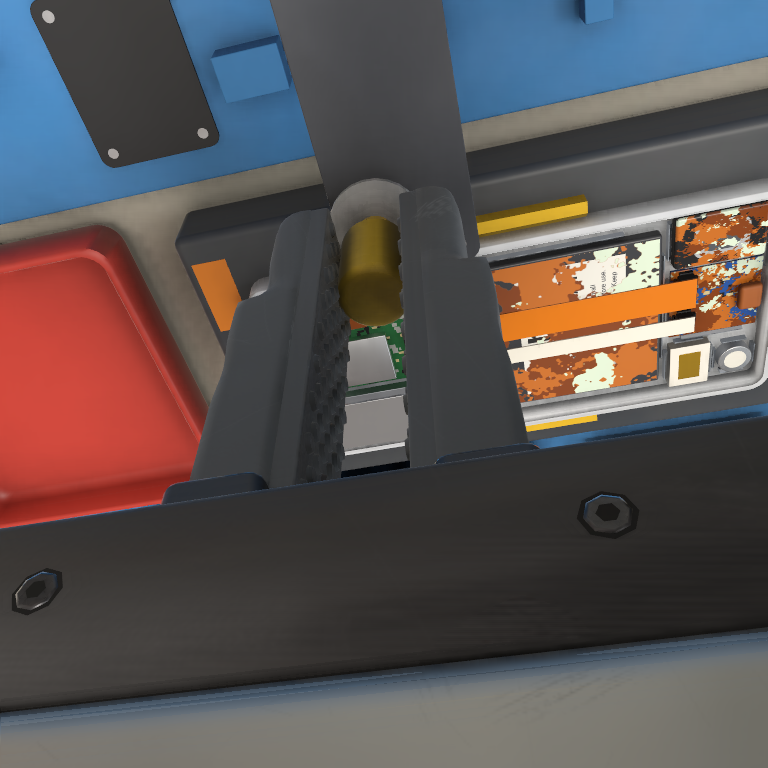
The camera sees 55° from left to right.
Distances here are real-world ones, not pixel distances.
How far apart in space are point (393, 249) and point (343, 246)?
12 mm

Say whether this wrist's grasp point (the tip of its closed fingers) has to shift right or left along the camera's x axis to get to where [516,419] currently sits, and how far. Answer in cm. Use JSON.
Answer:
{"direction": "right", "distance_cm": 1.8}

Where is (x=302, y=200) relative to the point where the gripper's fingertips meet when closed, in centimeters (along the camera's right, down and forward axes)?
(-2.3, -2.8, 7.7)

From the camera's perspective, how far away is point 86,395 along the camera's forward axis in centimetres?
28.8

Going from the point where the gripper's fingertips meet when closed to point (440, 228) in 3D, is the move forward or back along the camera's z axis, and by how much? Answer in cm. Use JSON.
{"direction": "back", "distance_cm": 2.2}

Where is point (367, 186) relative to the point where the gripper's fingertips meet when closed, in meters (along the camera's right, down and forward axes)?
(-0.001, -0.012, 0.002)

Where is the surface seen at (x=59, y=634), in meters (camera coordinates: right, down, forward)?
(-0.027, 0.021, 0.062)

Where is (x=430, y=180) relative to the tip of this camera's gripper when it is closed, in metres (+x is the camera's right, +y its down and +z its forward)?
(0.012, -0.014, 0.003)

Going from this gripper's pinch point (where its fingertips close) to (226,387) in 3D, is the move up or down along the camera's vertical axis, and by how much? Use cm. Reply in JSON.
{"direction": "down", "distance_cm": 2.9}

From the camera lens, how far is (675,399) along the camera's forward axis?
258 mm

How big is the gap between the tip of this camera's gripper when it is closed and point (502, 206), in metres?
0.081

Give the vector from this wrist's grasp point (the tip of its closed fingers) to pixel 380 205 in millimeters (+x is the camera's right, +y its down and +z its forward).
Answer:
(1, -8, 2)

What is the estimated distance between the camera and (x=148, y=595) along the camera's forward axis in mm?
63

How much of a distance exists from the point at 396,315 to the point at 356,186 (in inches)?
1.28

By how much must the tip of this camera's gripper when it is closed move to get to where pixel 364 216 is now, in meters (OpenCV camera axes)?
(-0.002, -0.006, 0.003)

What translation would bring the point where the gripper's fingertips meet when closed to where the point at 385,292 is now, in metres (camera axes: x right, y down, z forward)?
(0.002, 0.012, -0.015)

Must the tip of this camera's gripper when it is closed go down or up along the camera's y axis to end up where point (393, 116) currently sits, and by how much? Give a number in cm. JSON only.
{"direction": "up", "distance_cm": 2.4}

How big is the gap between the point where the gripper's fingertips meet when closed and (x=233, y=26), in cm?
9.6

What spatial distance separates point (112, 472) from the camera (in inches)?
12.46
